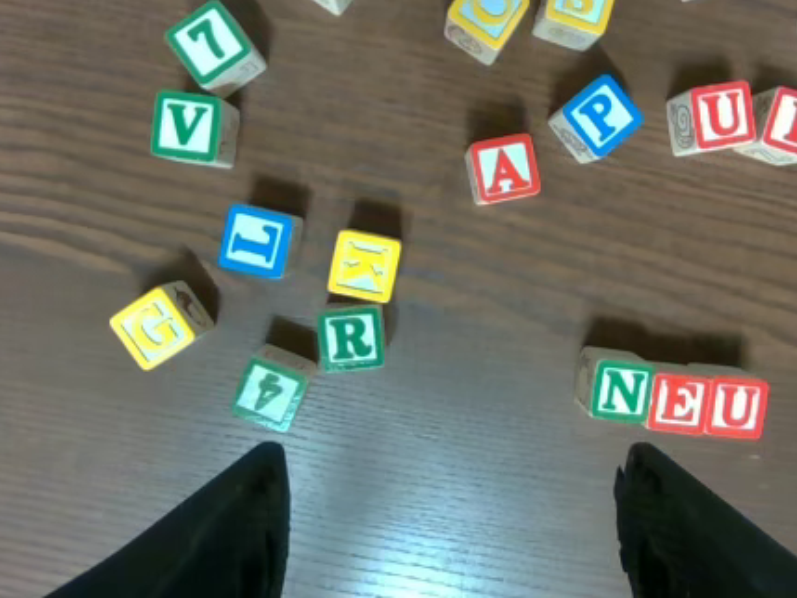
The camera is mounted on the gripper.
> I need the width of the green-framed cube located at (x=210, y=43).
Roughly 30 mm
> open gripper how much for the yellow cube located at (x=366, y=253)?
Roughly 31 mm
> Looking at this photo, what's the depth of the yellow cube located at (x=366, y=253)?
Roughly 287 mm
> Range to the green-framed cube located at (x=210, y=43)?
Roughly 276 mm
